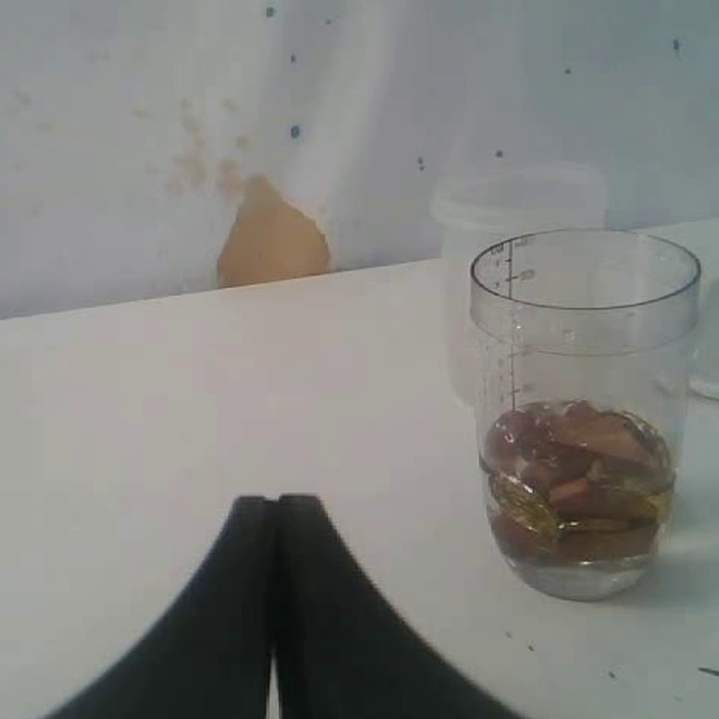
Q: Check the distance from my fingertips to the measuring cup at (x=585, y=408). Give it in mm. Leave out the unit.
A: 210
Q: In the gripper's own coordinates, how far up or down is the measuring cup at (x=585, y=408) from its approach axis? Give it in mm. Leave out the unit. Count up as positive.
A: -57
